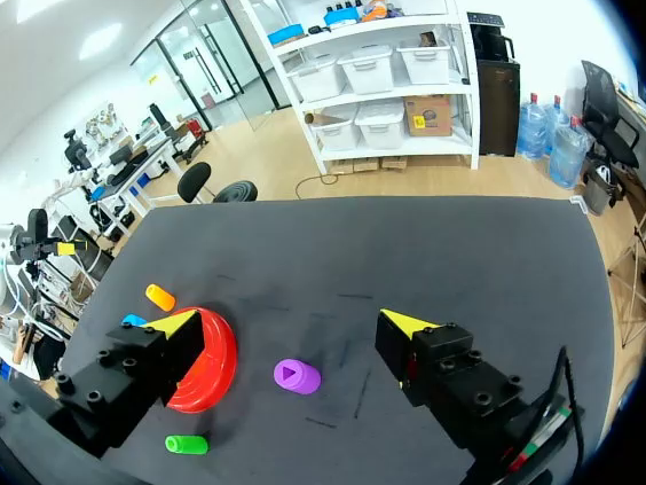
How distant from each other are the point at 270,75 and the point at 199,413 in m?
3.82

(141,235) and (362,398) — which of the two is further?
(141,235)

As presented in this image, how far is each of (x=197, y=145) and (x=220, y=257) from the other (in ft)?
12.22

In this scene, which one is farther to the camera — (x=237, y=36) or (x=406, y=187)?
(x=237, y=36)

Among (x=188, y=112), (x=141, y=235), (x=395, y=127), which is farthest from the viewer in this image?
(x=188, y=112)

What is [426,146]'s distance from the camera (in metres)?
1.37

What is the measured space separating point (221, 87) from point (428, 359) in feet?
14.25

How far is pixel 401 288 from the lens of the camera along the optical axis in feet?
0.95

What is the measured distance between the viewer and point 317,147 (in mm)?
1593

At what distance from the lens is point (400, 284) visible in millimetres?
292

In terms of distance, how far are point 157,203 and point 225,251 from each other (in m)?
3.01

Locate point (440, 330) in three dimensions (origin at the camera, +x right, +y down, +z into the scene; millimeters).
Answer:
(47, 35, 83)

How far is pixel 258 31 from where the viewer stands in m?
0.98

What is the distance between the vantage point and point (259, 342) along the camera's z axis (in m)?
0.30

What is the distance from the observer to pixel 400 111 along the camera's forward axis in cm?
127.7

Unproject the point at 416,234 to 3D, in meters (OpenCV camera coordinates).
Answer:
(0.135, -0.010, 0.331)

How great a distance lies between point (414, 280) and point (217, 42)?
4044 millimetres

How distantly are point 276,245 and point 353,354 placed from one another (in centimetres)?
22.4

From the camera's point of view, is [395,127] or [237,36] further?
[237,36]

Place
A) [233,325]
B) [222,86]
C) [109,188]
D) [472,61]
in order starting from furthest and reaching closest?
[222,86], [109,188], [472,61], [233,325]

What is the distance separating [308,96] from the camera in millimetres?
1255

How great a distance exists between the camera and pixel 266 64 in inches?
109.10

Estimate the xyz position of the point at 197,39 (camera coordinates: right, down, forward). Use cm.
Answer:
(-188.5, -321.1, 241.5)
